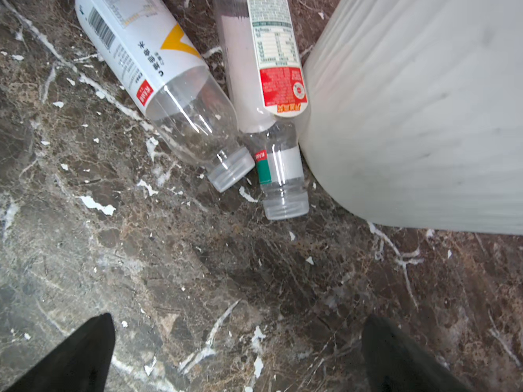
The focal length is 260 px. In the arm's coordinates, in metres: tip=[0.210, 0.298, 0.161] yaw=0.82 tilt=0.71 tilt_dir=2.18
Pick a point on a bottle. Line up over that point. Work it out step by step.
Bottle: at (162, 71)
Spot straight below the gripper: (204, 279)
Offset right in the picture ~ -0.038 m
Offset up in the picture ~ 0.144 m
Picture right, in the arm's axes = (cos(yaw), sin(yaw)) = (cos(0.82), sin(0.82)) = (0.682, 0.731)
Picture up, in the arm's axes = (-sin(yaw), cos(yaw)) = (-0.731, 0.682)
Move = offset right * picture right + offset up * picture up = -0.038 * (0.682, 0.731) + 0.144 * (-0.731, 0.682) = (-0.131, 0.070) m
New position = tip + move = (0.210, 0.298) + (-0.131, 0.070) = (0.079, 0.368) m
Distance to move = sqrt((-0.131)**2 + 0.070**2) = 0.149 m
Lined up before moving (within 0.02 m)? 0.149 >= 0.02, so no
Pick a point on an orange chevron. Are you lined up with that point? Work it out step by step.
Orange chevron: at (172, 43)
Spot straight below the gripper: (204, 279)
Offset right in the picture ~ -0.032 m
Offset up in the picture ~ 0.165 m
Picture right, in the arm's axes = (cos(yaw), sin(yaw)) = (cos(0.82), sin(0.82)) = (0.682, 0.731)
Picture up, in the arm's axes = (-sin(yaw), cos(yaw)) = (-0.731, 0.682)
Move = offset right * picture right + offset up * picture up = -0.032 * (0.682, 0.731) + 0.165 * (-0.731, 0.682) = (-0.142, 0.089) m
New position = tip + move = (0.210, 0.298) + (-0.142, 0.089) = (0.068, 0.387) m
Distance to move = sqrt((-0.142)**2 + 0.089**2) = 0.168 m
Lined up (within 0.02 m)? 0.168 >= 0.02, so no
